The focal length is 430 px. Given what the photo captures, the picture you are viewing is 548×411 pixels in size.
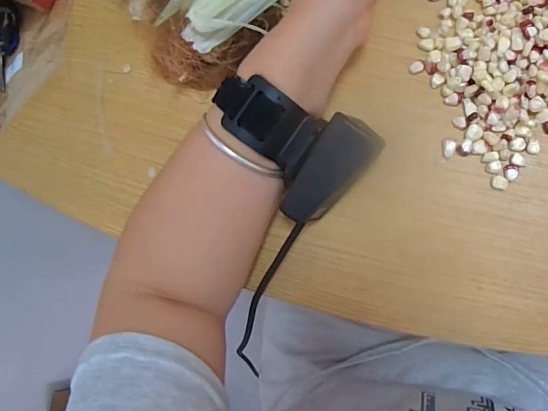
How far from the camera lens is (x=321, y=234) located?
0.291 meters

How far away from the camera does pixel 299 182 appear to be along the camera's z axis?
0.257 metres

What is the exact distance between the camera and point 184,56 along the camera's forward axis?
0.304 metres

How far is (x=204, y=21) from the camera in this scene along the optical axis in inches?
11.28

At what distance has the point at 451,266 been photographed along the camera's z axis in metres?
0.259

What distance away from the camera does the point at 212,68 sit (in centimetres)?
31.1

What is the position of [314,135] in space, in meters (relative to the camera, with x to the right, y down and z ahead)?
(0.023, -0.041, 0.249)

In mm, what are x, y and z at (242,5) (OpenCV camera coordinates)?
(-30, -141, 287)

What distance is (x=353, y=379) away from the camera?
1.199 ft

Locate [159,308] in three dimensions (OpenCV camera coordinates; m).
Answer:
(-0.075, 0.064, 0.260)

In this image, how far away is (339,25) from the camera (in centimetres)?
23.0

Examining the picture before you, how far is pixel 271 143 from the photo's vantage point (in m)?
0.248
